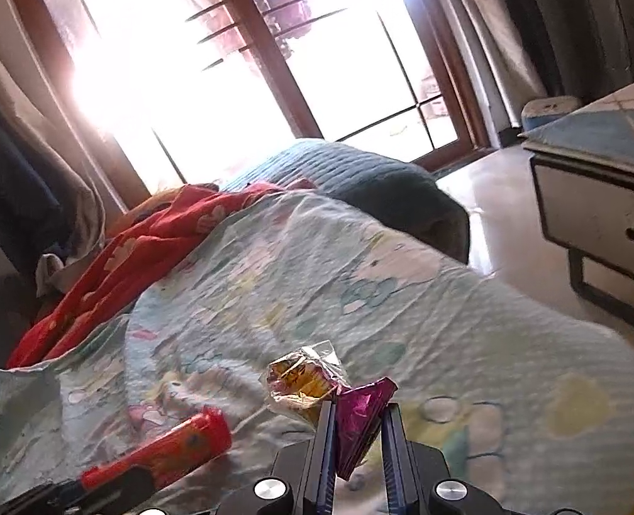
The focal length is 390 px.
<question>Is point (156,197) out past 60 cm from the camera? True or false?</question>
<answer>true</answer>
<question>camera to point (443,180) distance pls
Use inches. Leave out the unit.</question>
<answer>72.7</answer>
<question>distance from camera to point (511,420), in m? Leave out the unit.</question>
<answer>0.147</answer>
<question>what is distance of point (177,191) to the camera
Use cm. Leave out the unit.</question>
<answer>139.7</answer>
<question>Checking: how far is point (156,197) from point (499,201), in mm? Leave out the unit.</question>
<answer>1370</answer>
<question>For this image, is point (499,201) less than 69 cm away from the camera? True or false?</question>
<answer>false</answer>
